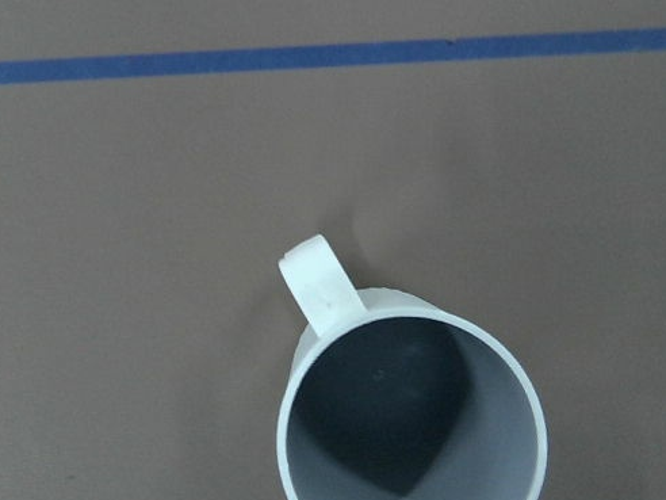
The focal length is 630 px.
Query: What's the depth of the point at (20, 293) in this frame in centimetres? Number only.
Result: 28.1
Query: What's the camera depth reading for the point at (257, 258) in centimetres? Number only.
Result: 28.4
Query: distance from camera to the point at (394, 386) in centimetres? Number only.
Result: 28.4
Query: Give me the depth of the point at (577, 270). [centimetres] Number only.
Result: 28.9
Query: Give the depth of the point at (582, 128) relative to the camera. [centimetres] Number only.
Result: 28.7
